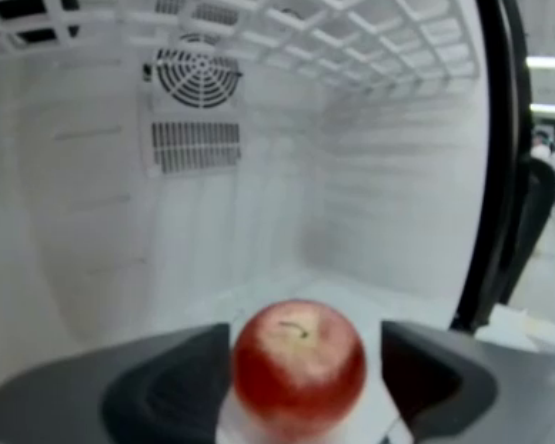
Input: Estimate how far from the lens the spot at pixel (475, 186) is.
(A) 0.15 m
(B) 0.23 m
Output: A
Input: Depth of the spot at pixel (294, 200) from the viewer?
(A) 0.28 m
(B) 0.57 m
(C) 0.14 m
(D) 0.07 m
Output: A
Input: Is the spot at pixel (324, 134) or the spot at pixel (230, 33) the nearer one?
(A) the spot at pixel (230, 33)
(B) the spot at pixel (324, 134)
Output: A
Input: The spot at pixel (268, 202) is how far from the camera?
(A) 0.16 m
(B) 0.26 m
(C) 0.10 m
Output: B
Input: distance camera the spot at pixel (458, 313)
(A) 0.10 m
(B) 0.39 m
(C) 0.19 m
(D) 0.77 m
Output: C
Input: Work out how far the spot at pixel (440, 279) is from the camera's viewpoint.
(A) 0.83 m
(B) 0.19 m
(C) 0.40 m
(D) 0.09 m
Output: B
